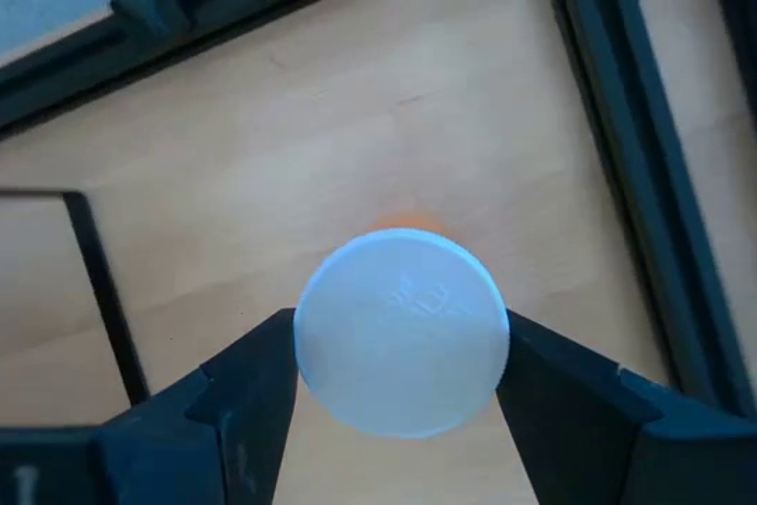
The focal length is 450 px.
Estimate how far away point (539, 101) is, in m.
0.173
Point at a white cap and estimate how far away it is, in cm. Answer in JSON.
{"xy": [400, 333], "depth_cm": 9.2}
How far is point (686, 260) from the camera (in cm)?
16.0
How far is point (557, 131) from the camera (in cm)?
17.3
